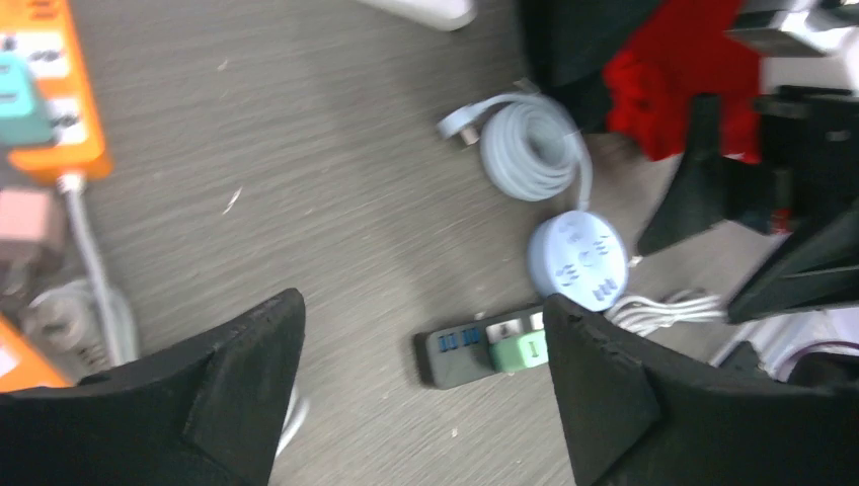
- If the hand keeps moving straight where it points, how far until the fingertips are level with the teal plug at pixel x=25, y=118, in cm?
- ~13.4 centimetres.
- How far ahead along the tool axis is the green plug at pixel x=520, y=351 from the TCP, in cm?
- ~7.3 centimetres.
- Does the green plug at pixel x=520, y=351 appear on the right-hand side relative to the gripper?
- Yes.
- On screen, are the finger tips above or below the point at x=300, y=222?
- Below.
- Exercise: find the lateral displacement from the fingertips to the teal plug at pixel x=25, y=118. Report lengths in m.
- 0.230 metres left.
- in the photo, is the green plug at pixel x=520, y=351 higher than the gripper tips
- No.
